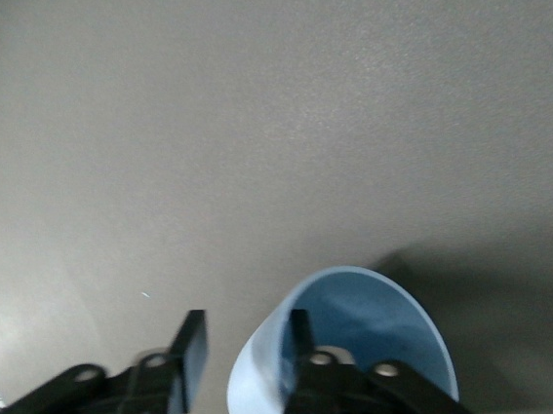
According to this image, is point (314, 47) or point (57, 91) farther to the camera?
point (57, 91)

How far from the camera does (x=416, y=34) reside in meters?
0.145

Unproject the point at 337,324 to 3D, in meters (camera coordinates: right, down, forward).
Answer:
(0.029, 0.056, 0.181)

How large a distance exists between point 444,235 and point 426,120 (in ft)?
0.161

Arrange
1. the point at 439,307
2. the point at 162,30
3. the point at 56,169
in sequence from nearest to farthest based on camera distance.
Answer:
1. the point at 439,307
2. the point at 162,30
3. the point at 56,169

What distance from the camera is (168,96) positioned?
0.787 ft

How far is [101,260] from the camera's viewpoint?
36.2cm

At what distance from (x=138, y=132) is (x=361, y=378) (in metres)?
0.225

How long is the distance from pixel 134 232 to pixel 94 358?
0.777 feet

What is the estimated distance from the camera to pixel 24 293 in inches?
21.49

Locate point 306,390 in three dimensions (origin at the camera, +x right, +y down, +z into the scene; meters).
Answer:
(0.008, 0.048, 0.099)

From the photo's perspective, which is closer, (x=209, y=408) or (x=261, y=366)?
(x=261, y=366)

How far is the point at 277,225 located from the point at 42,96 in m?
0.273

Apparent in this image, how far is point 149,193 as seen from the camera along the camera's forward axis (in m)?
0.282

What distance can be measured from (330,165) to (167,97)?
122 mm

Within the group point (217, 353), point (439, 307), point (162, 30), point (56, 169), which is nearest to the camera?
point (439, 307)

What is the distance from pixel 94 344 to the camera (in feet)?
1.433

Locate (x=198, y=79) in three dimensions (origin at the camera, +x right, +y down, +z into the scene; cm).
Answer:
(-4.6, -7.5, 22.0)

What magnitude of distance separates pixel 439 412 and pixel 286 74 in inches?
5.97

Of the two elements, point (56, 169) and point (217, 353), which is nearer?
point (217, 353)

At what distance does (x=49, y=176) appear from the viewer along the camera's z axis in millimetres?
381

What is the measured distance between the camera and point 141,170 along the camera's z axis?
11.01 inches

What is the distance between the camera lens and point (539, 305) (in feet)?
0.482
